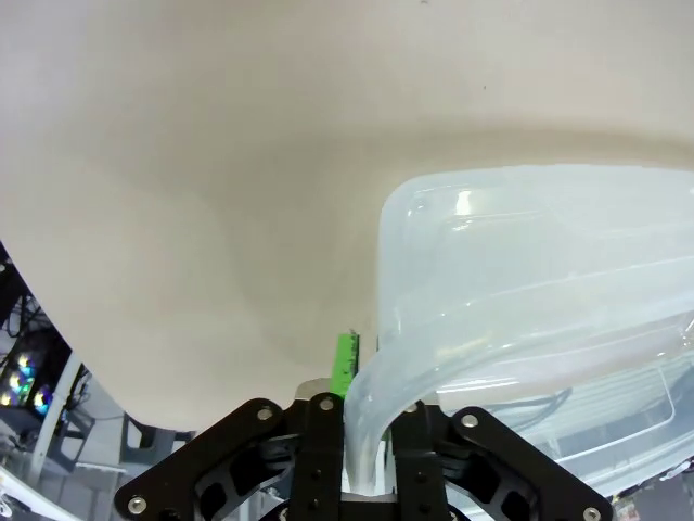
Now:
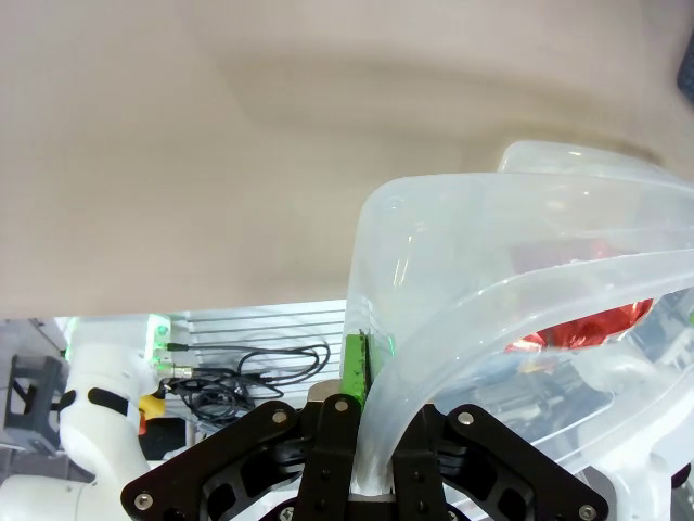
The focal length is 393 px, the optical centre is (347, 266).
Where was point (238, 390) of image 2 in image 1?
hidden
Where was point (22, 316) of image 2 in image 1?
hidden
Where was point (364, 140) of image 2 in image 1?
out of view
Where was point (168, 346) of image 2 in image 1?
hidden
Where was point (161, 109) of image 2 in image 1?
[646, 123]
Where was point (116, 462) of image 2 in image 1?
out of view
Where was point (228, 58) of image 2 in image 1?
out of view
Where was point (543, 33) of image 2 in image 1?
out of view
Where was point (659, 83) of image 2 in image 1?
out of view
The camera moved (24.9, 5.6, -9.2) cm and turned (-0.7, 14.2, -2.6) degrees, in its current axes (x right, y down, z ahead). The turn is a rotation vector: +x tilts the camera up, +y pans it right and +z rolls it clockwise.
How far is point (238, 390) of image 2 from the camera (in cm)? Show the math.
In image 1: hidden, so can't triangulate
Depth ≈ 71.4 cm
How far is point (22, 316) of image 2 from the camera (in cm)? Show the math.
In image 1: hidden, so can't triangulate
Depth ≈ 35.2 cm
